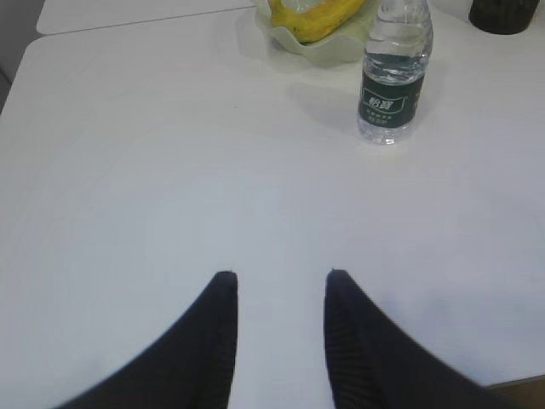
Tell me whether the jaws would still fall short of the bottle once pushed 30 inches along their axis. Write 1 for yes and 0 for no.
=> 0
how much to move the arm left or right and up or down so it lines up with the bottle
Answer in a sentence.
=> Lining the jaws up with the bottle requires a translation of 4.1 inches to the right and 1.4 inches up.
